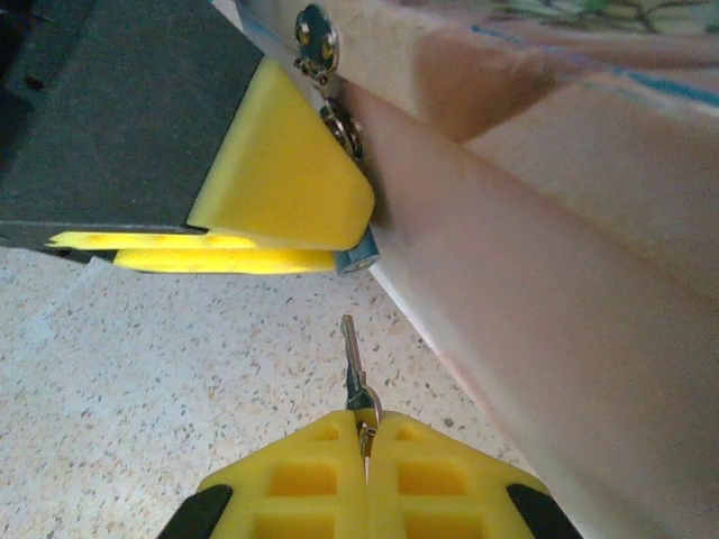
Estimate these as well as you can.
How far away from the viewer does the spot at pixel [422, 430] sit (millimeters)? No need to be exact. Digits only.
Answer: 81
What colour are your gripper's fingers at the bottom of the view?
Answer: Yellow
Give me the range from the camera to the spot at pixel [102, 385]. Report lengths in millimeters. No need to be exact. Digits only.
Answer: 245
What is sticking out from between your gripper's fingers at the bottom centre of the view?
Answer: It is a small metal key.
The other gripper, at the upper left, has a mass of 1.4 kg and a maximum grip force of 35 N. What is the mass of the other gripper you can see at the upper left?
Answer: The other gripper has a mass of 1.4 kg.
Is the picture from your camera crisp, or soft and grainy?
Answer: Soft and grainy
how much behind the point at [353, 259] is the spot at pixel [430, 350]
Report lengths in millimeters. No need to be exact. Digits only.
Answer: 82
